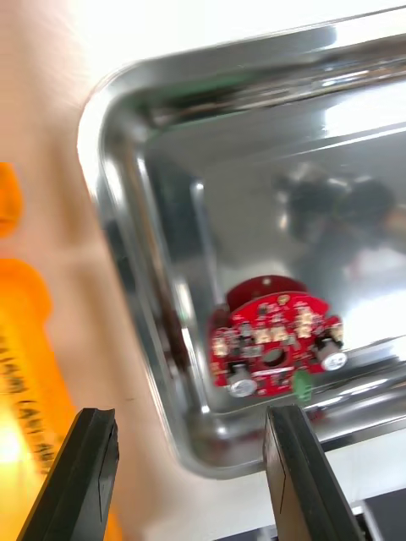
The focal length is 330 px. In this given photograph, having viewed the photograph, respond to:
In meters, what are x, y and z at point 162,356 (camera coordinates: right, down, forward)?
(-0.019, 0.054, 0.192)

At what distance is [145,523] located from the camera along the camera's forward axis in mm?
276

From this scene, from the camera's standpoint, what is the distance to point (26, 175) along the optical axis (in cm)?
18.4

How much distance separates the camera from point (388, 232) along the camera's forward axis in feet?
0.727

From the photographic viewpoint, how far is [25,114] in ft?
0.575

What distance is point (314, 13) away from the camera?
0.584ft

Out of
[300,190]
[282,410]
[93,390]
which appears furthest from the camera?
[93,390]

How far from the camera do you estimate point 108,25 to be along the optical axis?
6.63 inches

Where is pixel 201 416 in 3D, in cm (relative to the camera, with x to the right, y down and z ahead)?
(0.5, 11.3, 24.2)

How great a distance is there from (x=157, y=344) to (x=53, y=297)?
74 millimetres

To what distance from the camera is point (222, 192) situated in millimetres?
198

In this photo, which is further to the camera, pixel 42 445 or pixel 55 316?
pixel 55 316

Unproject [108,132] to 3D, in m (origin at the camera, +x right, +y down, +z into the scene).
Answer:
(-0.041, -0.062, 0.157)

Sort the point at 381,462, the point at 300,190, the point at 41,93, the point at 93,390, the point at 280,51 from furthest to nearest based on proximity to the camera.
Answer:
the point at 381,462
the point at 93,390
the point at 300,190
the point at 41,93
the point at 280,51

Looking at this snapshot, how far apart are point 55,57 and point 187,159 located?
0.278 feet

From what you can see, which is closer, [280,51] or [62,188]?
[280,51]

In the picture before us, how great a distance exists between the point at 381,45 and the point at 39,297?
228 mm

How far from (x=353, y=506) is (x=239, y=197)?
30.3 centimetres

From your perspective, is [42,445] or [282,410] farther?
[42,445]

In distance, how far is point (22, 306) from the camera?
170mm

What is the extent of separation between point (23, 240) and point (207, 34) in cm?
15.4

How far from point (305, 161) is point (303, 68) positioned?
50 mm

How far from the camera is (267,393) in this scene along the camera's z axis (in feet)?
0.799
